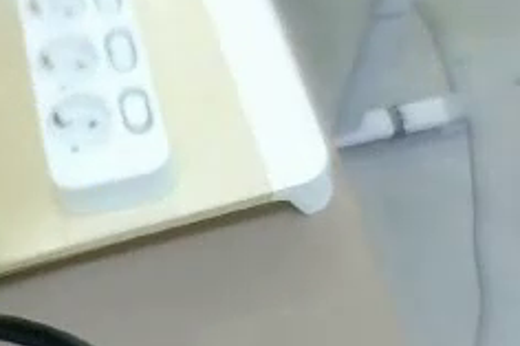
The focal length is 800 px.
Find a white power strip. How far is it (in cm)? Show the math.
Position in the image: (93, 89)
Opposite edges: (28, 71), (142, 43)
Size in pixels = sqrt((142 - 28)^2 + (71 - 43)^2) = 117 px
Physical size ≈ 6.8 cm
Distance from the camera = focal length * physical size / size in pixels = 800 * 6.8 / 117 = 46.5 cm
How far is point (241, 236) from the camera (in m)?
0.507
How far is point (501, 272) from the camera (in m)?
1.415
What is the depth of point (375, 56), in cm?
121.5
